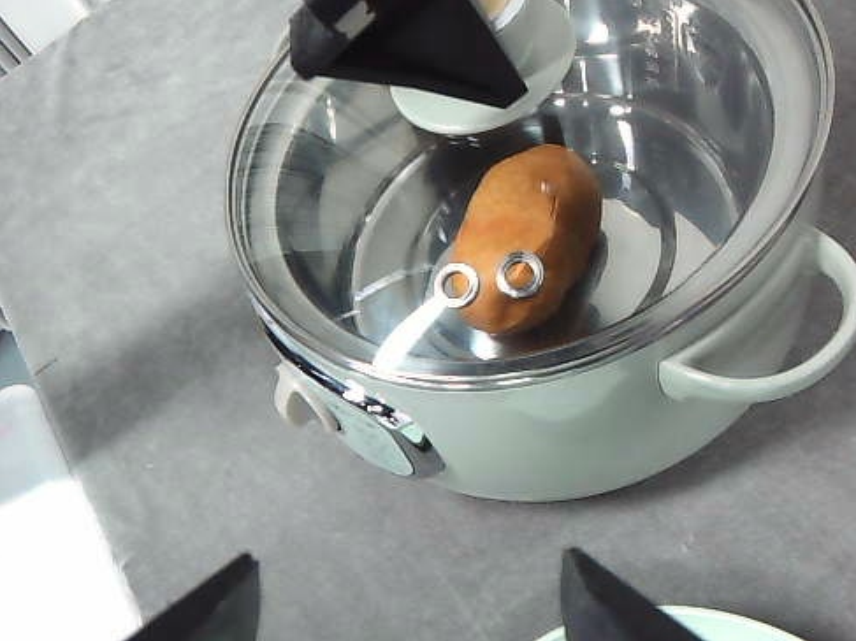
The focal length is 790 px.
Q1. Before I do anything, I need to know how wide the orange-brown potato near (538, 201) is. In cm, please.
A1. ~5.9 cm

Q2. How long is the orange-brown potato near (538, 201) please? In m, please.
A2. ~0.090 m

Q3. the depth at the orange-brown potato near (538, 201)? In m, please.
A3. ~0.339 m

